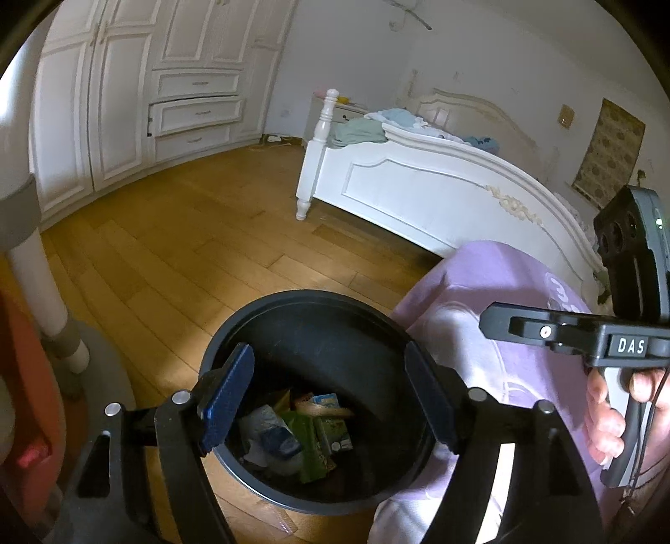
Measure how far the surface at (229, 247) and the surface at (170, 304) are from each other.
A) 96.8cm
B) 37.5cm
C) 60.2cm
B
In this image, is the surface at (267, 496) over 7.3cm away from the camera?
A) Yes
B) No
A
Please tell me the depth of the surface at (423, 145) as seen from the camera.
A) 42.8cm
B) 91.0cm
B
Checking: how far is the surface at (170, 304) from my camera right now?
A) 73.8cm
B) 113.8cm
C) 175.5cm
A
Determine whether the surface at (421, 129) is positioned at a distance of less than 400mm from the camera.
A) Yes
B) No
B
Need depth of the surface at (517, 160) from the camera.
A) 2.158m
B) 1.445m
A
